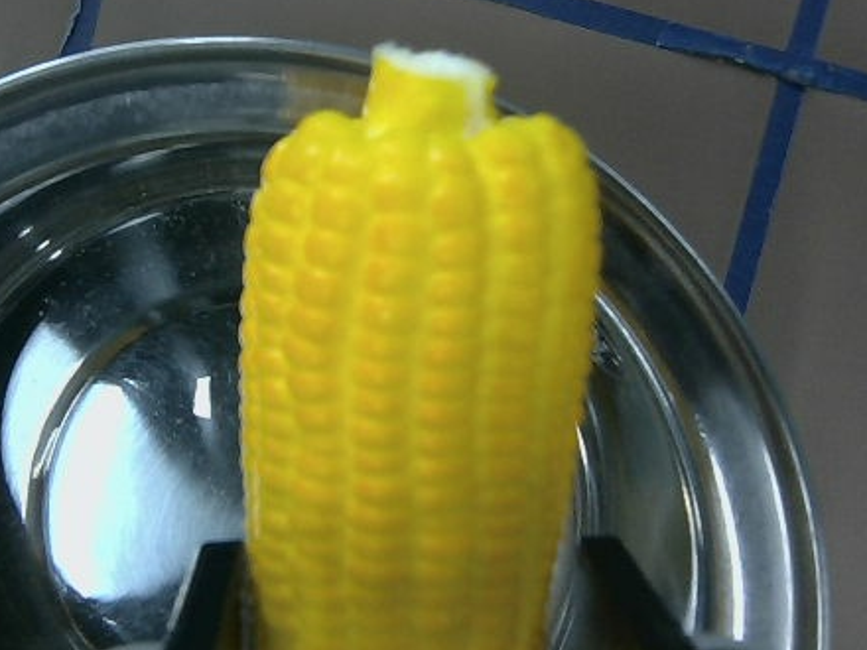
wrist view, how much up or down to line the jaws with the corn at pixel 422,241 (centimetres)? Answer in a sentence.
The gripper-frame vertical offset from the gripper line to the corn at pixel 422,241 comes out to 6.3 centimetres up.
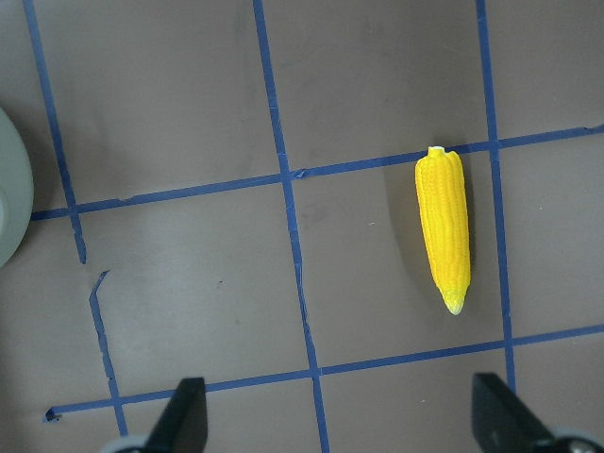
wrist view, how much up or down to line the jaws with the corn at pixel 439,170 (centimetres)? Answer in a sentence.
The gripper-frame vertical offset from the gripper line to the corn at pixel 439,170 comes out to 8.6 centimetres up.
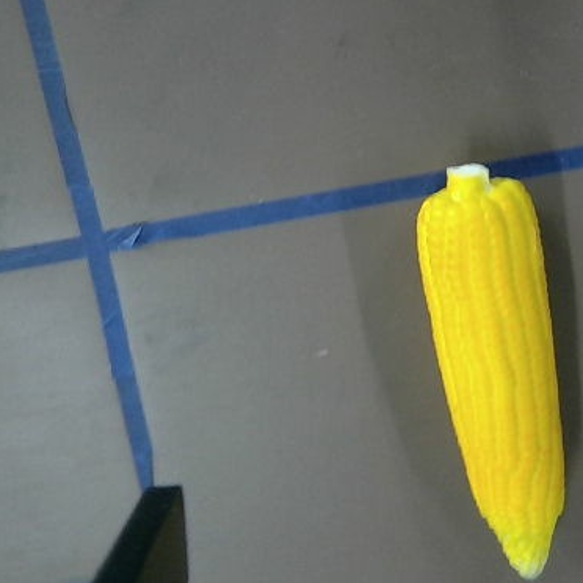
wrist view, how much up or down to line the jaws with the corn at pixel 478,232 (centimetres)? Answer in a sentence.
The gripper-frame vertical offset from the gripper line to the corn at pixel 478,232 comes out to 4.6 centimetres up.
